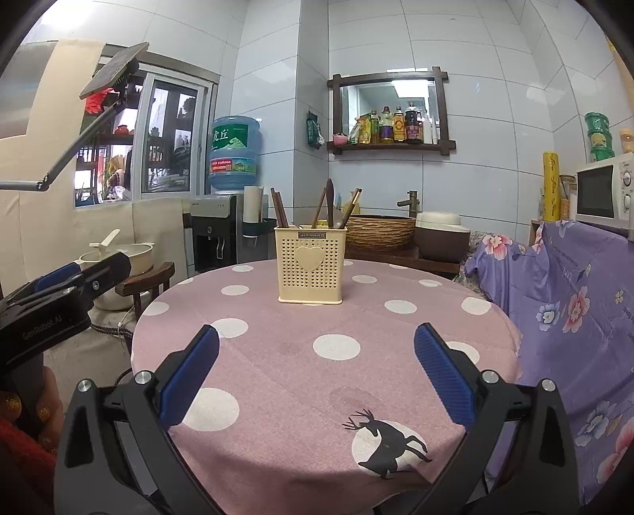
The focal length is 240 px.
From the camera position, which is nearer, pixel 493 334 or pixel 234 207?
pixel 493 334

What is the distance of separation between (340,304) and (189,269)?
104.6 cm

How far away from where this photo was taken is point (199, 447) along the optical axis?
0.152 metres

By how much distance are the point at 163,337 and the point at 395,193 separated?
4.380ft

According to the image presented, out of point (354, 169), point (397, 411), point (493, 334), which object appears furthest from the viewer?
point (354, 169)

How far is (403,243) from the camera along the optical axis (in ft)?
3.435

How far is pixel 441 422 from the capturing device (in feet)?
0.589

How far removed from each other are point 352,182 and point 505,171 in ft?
3.130

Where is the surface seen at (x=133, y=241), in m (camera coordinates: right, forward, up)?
(-0.849, 0.899, 0.071)

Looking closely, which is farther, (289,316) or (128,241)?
(128,241)

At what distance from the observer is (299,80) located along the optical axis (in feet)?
3.520

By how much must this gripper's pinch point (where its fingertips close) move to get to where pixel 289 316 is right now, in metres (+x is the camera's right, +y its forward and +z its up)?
(-0.050, 0.309, -0.074)

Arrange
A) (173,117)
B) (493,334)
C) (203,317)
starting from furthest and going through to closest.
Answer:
(173,117)
(203,317)
(493,334)

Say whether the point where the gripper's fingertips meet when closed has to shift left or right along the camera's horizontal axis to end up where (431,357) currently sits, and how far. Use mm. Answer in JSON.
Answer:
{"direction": "right", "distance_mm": 49}

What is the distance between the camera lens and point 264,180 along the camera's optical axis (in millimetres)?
1257

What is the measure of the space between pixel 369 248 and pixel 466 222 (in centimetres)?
64.0

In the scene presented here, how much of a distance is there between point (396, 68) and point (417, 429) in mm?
1710

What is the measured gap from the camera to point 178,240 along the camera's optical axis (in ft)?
3.729

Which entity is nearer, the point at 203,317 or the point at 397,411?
the point at 397,411

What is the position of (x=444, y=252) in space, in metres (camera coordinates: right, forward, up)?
(0.487, 0.837, 0.016)

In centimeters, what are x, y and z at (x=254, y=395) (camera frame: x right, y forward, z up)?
(-6.9, 23.5, -15.6)

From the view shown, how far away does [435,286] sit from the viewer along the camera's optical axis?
1.940ft

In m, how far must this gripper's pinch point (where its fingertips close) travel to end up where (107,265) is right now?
0.136

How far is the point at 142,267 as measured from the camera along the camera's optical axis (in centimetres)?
63.7

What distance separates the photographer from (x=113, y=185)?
33.56 inches

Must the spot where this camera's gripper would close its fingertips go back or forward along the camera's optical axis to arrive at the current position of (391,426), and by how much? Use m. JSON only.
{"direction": "forward", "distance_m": 0.057}

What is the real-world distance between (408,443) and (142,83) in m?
1.600
